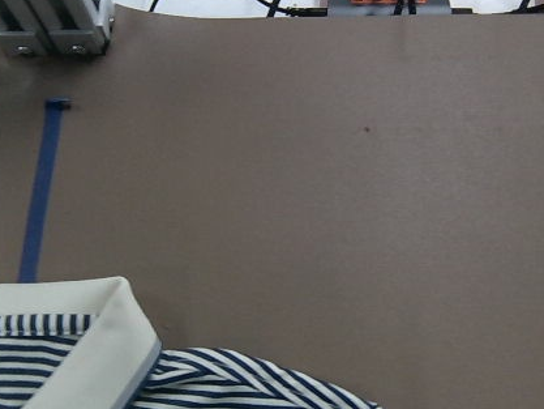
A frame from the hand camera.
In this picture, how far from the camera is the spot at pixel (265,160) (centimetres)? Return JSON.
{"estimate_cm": 34.9}

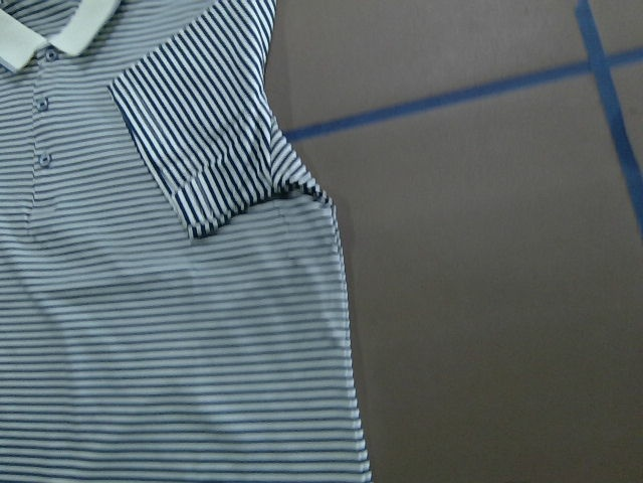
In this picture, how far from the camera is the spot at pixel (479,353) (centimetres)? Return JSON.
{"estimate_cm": 28.4}

